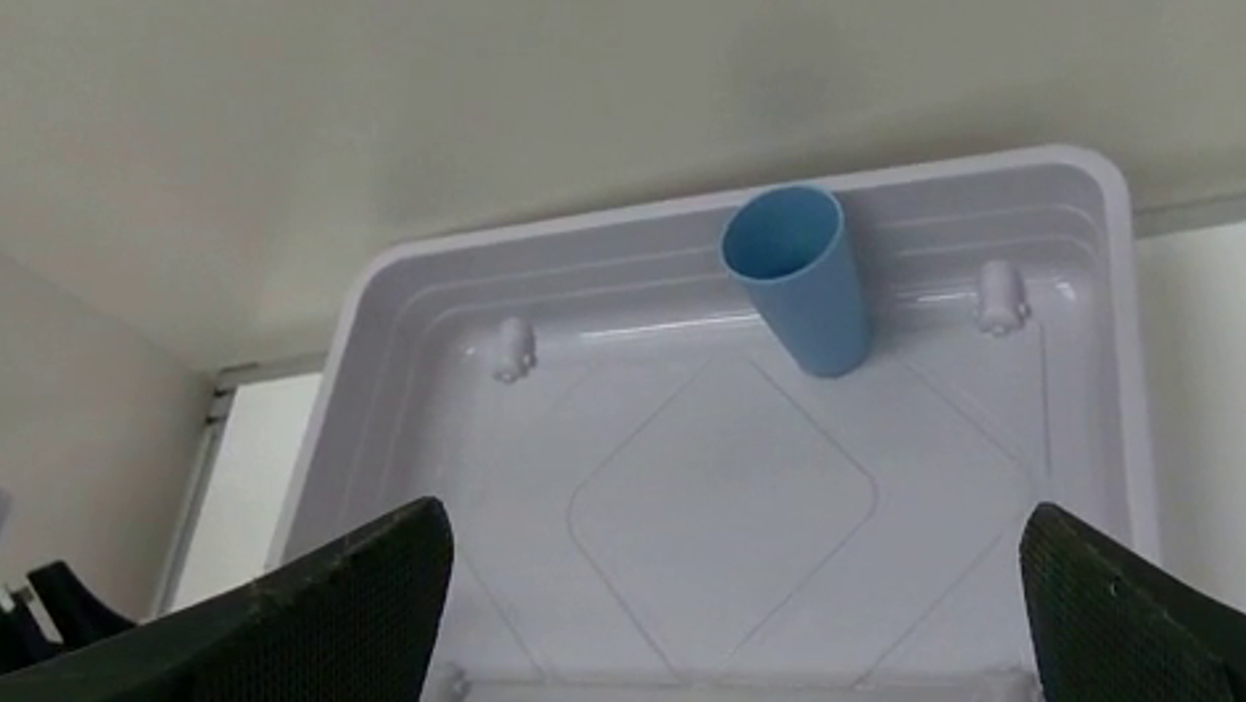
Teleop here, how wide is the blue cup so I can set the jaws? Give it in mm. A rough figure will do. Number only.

70

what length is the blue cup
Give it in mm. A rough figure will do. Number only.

139

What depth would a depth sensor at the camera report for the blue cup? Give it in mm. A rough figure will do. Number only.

736

